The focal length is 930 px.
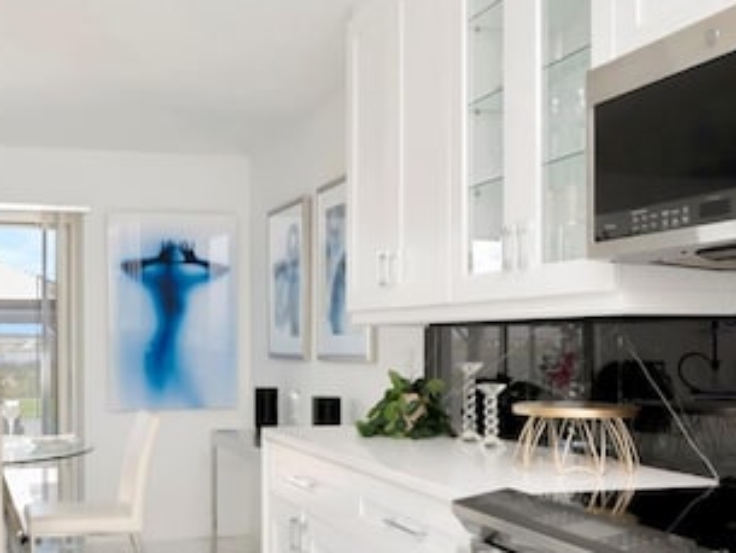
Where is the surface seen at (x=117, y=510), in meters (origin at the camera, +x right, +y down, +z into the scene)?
(-1.15, 1.08, 4.12)

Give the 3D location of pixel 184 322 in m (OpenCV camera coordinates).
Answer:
(-1.13, 0.28, 5.61)

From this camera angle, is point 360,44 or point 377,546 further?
point 360,44

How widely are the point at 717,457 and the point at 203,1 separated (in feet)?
7.73

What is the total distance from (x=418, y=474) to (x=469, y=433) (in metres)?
0.71

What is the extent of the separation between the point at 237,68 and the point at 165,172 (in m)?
1.62

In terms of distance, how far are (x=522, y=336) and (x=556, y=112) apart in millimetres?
963

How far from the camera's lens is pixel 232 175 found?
19.1ft

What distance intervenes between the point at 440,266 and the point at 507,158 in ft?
1.51

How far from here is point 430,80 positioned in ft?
9.33

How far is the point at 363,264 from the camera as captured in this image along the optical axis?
3.33m

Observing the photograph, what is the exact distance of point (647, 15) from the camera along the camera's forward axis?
6.44 ft

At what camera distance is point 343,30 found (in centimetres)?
374

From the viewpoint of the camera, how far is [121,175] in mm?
5576

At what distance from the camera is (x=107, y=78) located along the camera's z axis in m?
4.32

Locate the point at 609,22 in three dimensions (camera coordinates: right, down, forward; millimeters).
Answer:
(501, -536, 2066)

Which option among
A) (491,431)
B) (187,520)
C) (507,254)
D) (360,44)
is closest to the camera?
(507,254)

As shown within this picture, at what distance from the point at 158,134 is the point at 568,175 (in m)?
3.50

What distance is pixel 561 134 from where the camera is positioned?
7.49 feet

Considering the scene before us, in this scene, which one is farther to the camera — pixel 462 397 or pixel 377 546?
pixel 462 397

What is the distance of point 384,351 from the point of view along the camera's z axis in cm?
402

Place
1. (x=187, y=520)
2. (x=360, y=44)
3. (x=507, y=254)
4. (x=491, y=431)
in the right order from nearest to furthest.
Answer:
(x=507, y=254)
(x=491, y=431)
(x=360, y=44)
(x=187, y=520)

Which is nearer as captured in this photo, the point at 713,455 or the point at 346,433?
the point at 713,455
